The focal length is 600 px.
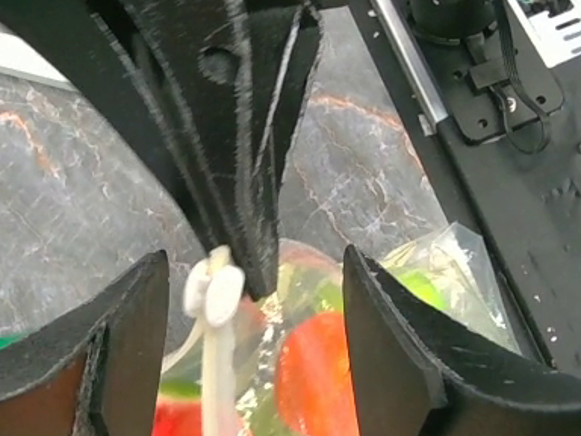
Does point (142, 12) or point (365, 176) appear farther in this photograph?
point (365, 176)

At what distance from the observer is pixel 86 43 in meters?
0.108

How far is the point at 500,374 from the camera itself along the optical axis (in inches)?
3.06

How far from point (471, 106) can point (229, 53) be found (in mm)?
324

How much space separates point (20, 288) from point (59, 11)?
0.396 meters

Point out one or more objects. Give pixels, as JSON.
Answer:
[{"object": "zipper", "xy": [218, 417]}]

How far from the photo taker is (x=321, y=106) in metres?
0.437

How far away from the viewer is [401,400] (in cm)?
8.9

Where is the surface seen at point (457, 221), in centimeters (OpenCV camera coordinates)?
(11.0, 0.2, 39.8)

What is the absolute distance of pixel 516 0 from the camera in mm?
426

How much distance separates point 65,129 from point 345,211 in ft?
0.796

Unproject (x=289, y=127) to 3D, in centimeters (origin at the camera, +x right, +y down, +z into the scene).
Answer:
(0.0, -2.6, 17.1)

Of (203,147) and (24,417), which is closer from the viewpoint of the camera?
(24,417)

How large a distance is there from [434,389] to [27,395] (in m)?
0.047

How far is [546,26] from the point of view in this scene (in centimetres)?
41.8

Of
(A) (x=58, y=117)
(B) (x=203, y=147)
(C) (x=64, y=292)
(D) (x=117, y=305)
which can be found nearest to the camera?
(D) (x=117, y=305)

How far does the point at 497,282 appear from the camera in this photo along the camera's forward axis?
1.257 ft

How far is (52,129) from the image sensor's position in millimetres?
481
